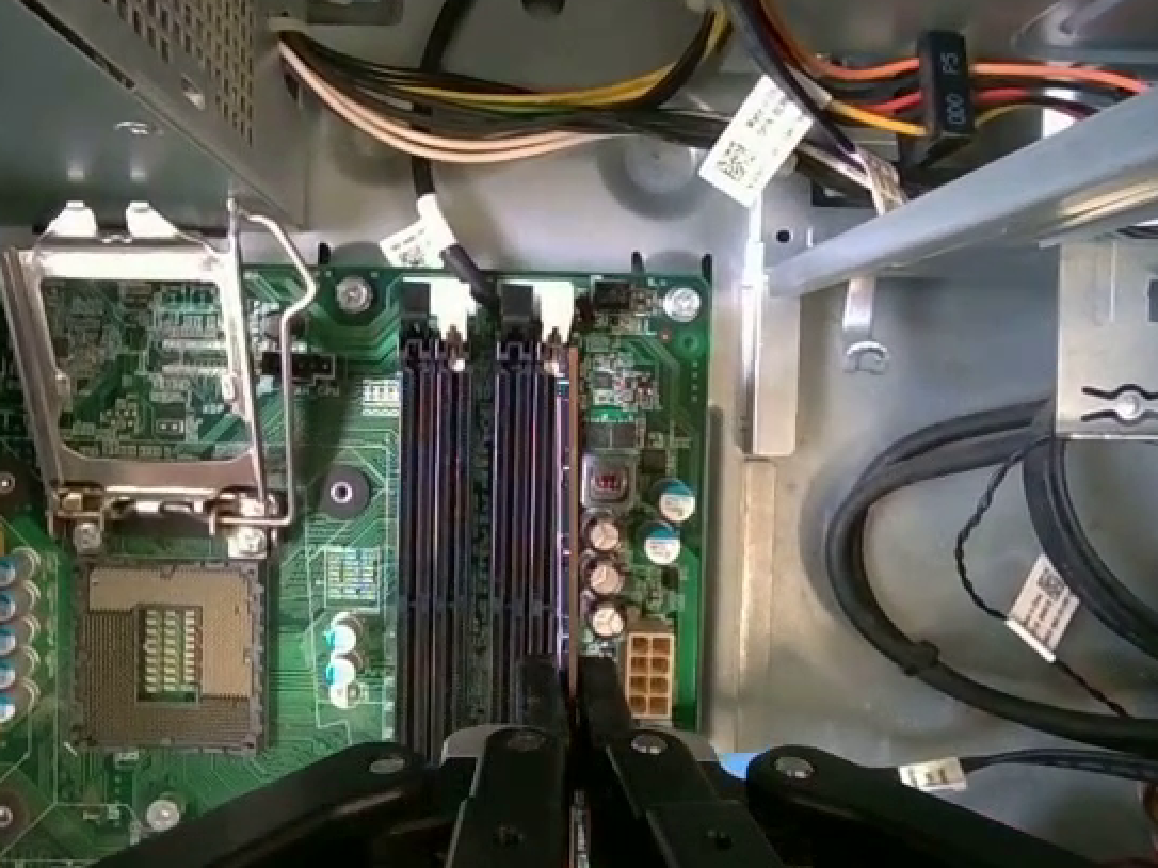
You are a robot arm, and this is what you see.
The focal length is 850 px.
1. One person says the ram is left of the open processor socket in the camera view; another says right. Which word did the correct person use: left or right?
right
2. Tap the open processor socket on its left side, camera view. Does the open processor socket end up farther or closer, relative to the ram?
closer
